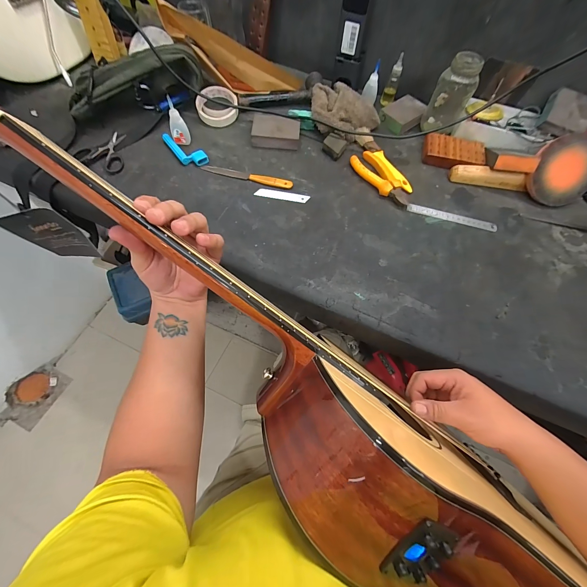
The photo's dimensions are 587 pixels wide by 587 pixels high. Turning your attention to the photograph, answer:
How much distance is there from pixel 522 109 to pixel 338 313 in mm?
609

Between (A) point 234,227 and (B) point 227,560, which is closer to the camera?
(B) point 227,560

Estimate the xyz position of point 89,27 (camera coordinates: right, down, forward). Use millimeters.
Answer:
(-443, -577, 578)

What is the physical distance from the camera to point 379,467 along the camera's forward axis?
194 millimetres

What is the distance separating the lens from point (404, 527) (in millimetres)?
195

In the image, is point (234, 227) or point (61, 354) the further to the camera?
point (61, 354)

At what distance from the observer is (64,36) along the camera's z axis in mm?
584

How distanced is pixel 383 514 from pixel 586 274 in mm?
570

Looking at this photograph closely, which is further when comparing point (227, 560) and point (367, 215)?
point (367, 215)

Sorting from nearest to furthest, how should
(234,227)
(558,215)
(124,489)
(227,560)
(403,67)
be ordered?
(227,560), (124,489), (234,227), (558,215), (403,67)

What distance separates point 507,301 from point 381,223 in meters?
0.243

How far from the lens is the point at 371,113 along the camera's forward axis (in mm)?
580

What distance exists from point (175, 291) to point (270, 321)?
14.2cm

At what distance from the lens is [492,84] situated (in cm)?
55.1

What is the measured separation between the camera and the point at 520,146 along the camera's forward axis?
550 mm

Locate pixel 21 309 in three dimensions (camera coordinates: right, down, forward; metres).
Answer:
(-0.903, 0.053, 0.883)

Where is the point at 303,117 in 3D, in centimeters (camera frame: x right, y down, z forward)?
(2.1, -37.8, 57.4)

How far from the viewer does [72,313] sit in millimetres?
1062

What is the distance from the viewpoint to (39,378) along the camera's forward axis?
1.052 metres

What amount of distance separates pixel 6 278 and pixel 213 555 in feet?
3.433

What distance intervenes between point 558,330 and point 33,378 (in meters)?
1.594

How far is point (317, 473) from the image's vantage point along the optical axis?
0.211 m

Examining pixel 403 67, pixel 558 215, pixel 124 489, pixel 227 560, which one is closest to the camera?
pixel 227 560
